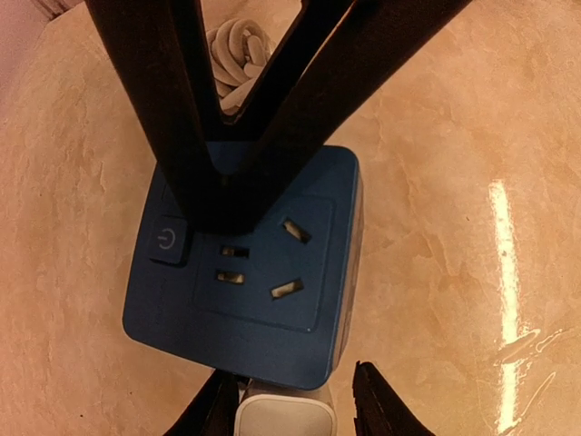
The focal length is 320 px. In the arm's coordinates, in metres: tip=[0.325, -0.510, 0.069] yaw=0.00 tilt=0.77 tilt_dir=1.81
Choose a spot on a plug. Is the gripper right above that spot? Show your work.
Plug: pixel (283, 413)
Spot straight below the gripper: (295, 377)
Error right in the picture ≈ 0.001 m
Error up in the picture ≈ -0.006 m
Picture right, in the arm's axes = (cos(yaw), sin(yaw)) = (cos(0.00), sin(0.00)) = (1.000, 0.000)
Picture up, in the arm's axes = (-sin(yaw), cos(yaw)) = (0.000, 1.000)
Move = error right × picture right + error up × picture up = 0.001 × (1.000, 0.000) + (-0.006) × (0.000, 1.000) = (0.001, -0.006) m
New position = tip + move = (0.325, -0.510) + (0.001, -0.006) = (0.326, -0.516) m
Length of the move = √(0.001² + (-0.006)²) = 0.006 m
Lined up (within 0.02 m)? 0.006 < 0.02, so yes
